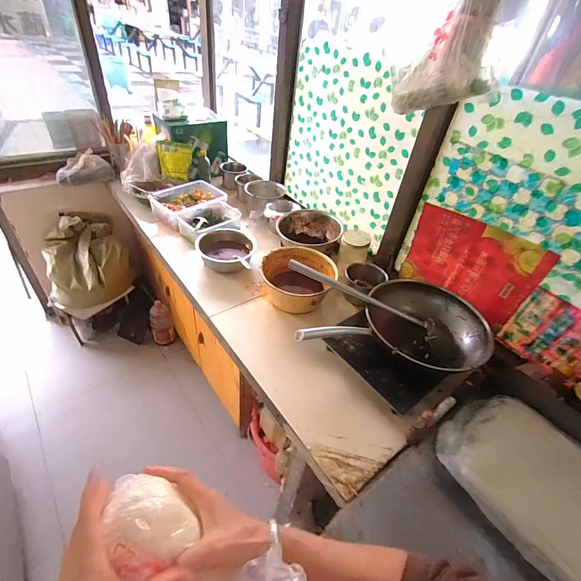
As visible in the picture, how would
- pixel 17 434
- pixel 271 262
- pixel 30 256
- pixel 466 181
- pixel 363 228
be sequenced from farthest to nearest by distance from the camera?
1. pixel 30 256
2. pixel 17 434
3. pixel 363 228
4. pixel 271 262
5. pixel 466 181

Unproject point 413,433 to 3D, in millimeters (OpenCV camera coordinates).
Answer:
(289, 337, 767)

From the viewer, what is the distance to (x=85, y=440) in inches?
61.10

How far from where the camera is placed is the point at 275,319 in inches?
40.66

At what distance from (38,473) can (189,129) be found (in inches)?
67.60

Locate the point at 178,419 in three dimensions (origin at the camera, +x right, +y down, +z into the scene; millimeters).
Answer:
(-565, 648, 1639)

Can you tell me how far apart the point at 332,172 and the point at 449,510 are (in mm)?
1134

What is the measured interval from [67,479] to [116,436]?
0.239 metres

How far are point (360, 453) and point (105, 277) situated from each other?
1479mm

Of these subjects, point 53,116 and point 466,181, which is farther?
point 53,116

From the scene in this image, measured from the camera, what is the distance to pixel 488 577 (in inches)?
23.72

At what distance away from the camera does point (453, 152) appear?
90.6 cm

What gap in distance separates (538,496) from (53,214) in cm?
214.4

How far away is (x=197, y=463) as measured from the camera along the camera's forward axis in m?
1.495

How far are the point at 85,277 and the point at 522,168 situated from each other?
70.64 inches

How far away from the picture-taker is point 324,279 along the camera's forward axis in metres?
0.939

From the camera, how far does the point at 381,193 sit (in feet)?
3.749

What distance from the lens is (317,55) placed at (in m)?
1.177

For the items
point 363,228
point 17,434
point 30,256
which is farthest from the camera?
point 30,256

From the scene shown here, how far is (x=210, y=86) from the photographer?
185.7 cm

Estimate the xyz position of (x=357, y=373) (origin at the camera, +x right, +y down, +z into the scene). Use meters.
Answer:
(0.180, 0.221, 0.874)

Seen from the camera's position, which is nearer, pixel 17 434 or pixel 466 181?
pixel 466 181

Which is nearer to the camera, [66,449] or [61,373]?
[66,449]
